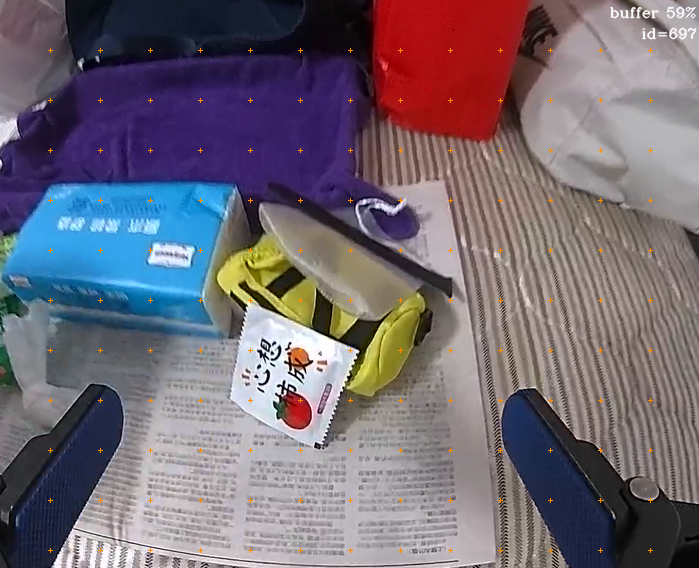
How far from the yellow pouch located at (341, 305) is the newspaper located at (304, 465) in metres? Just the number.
0.090
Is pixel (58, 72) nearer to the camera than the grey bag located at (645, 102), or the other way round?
grey bag located at (645, 102)
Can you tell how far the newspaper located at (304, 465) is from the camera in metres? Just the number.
0.226
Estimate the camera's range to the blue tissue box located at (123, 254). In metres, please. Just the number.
0.235
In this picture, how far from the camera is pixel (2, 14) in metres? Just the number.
0.327
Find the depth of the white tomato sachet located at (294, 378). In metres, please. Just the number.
0.224
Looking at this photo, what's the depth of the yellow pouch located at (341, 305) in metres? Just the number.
0.213
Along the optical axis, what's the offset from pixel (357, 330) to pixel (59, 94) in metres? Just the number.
0.161
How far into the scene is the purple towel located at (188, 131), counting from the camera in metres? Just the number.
0.383
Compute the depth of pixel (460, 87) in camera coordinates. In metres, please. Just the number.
0.344
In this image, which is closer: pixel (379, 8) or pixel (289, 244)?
pixel (289, 244)
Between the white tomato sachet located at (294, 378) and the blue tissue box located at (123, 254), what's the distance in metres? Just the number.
0.122
